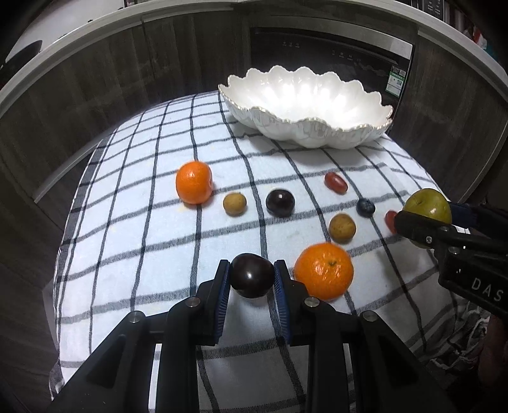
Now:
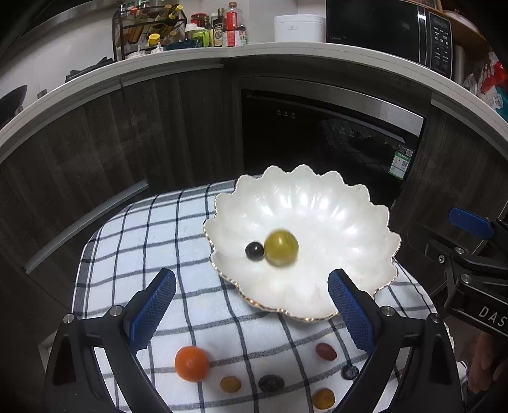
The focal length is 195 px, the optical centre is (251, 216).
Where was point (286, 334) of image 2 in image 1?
[293, 167]
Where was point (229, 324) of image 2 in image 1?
[237, 160]
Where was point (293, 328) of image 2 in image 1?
[300, 164]
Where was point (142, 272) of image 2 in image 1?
[156, 138]
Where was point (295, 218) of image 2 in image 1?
[298, 103]
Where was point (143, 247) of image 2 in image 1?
[159, 125]
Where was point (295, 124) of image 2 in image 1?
[300, 52]
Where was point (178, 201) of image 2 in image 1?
[193, 99]
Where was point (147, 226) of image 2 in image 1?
[163, 114]
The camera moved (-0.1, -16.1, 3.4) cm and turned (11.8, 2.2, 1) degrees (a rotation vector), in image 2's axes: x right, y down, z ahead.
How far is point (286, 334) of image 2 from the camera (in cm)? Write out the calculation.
Same point in image 1: (293, 167)
Lens distortion: too large to triangulate
Depth ≈ 21.1 cm
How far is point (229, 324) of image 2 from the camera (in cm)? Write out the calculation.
Same point in image 1: (237, 160)
Lens distortion: too large to triangulate
Depth ≈ 22.2 cm
